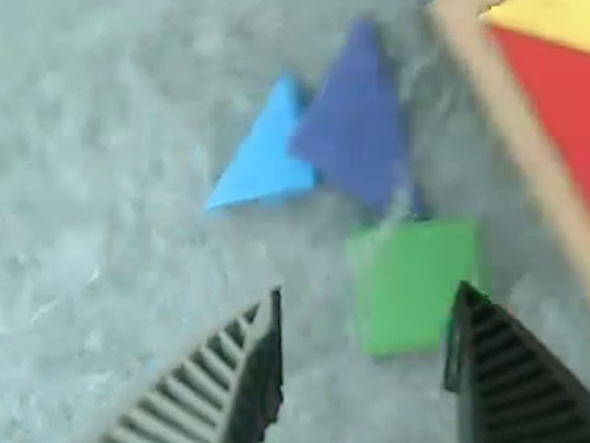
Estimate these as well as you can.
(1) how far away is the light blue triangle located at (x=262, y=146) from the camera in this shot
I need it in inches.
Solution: About 7.8 in.
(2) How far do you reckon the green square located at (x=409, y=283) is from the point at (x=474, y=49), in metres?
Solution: Straight line: 0.067 m.
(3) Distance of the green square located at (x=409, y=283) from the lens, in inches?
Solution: The green square located at (x=409, y=283) sits about 7.4 in away.
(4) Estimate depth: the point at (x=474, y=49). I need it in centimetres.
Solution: 19.9 cm.
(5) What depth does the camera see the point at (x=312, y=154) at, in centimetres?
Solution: Looks like 19.4 cm.
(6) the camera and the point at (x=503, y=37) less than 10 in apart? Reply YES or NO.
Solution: YES
